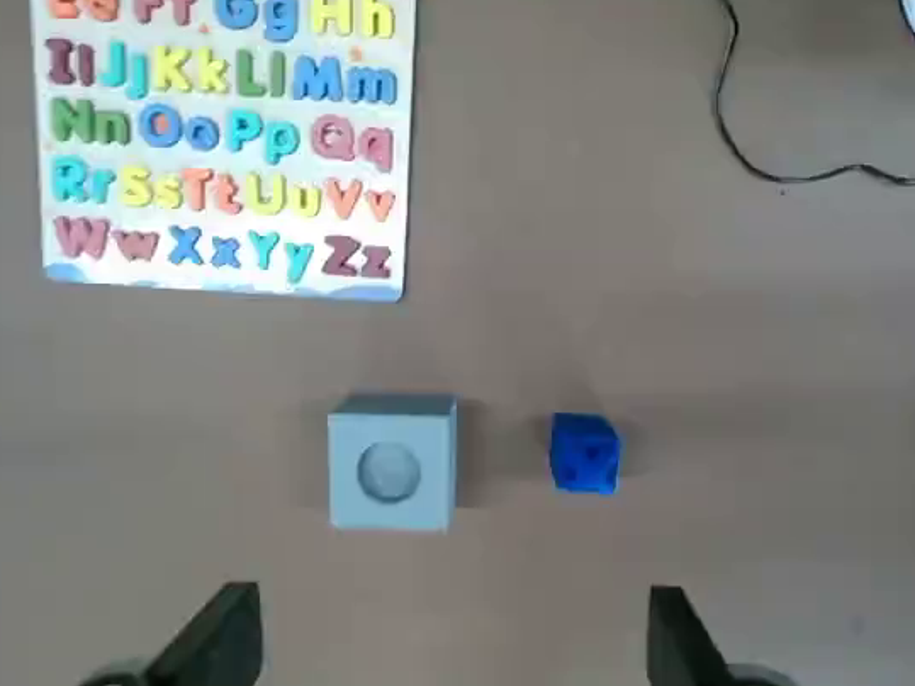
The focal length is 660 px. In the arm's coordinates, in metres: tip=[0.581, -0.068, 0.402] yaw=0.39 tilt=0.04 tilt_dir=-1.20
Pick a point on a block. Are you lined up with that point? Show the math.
Block: at (391, 440)
Where the gripper would land: (492, 362)
Gap right in the picture ~ -0.074 m
Gap up in the picture ~ -0.048 m
Picture right, in the arm's axes = (cos(yaw), sin(yaw)) = (cos(0.39), sin(0.39)) = (0.925, 0.380)
Picture up, in the arm's axes = (-sin(yaw), cos(yaw)) = (-0.380, 0.925)
Move = gap right * picture right + gap up * picture up = -0.074 * (0.925, 0.380) + (-0.048) * (-0.380, 0.925) = (-0.050, -0.073) m
New position = tip + move = (0.581, -0.068) + (-0.050, -0.073) = (0.531, -0.141) m
Distance to move = sqrt((-0.050)**2 + (-0.073)**2) = 0.088 m
Lined up (within 0.02 m)? 0.088 >= 0.02, so no
